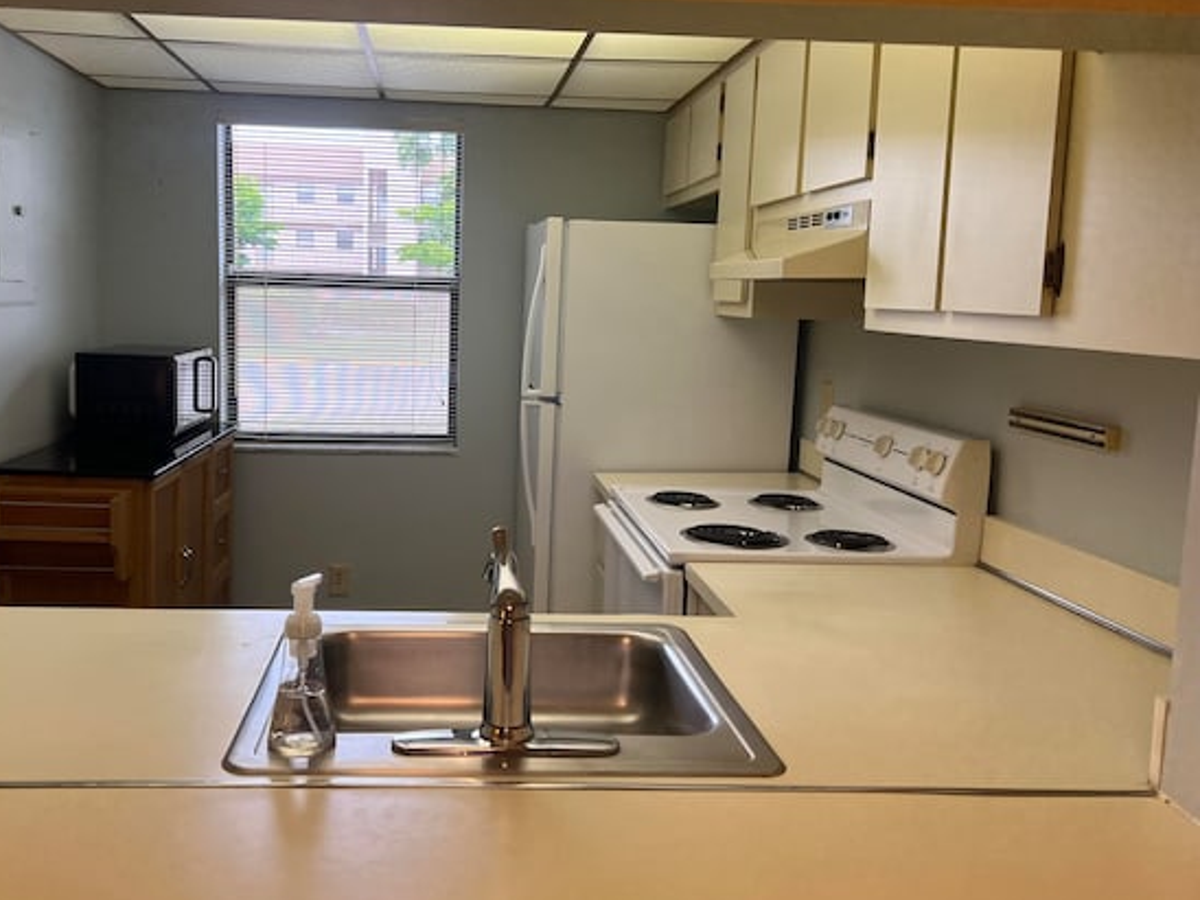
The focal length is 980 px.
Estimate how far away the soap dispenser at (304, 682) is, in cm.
113.5
